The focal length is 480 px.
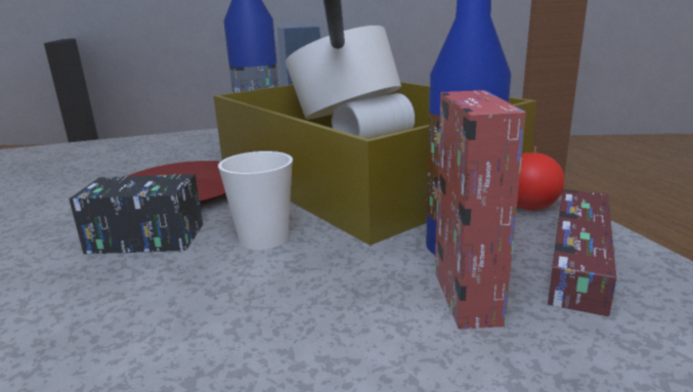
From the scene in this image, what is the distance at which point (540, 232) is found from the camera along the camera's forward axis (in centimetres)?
55.5

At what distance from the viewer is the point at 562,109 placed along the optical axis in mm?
1921

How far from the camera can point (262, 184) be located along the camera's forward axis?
1.657ft

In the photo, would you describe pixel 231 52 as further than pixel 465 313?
Yes

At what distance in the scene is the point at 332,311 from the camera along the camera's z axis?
1.405 ft

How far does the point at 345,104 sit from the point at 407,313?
1.300ft

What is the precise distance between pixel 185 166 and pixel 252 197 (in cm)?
32.4

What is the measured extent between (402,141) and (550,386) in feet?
0.925

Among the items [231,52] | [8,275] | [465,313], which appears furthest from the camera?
[231,52]

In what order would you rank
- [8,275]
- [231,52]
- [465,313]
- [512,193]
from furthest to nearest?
1. [231,52]
2. [8,275]
3. [465,313]
4. [512,193]

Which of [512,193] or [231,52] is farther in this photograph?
[231,52]

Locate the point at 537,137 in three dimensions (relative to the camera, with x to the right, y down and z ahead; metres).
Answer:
(0.768, -0.234, 1.935)

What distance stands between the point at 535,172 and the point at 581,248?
158 mm

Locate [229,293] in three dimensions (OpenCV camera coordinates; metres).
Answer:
(-0.111, 0.092, 0.462)

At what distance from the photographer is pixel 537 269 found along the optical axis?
18.92 inches

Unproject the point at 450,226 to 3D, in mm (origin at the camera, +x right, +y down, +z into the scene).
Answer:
(87, 26, 405)

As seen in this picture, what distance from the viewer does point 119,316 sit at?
17.07 inches

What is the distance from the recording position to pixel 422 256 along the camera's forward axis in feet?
1.688

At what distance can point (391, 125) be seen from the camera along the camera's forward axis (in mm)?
753

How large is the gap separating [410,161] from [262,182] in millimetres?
167

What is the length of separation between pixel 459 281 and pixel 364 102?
416mm

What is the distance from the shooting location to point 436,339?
38.8 cm

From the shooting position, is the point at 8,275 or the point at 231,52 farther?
the point at 231,52
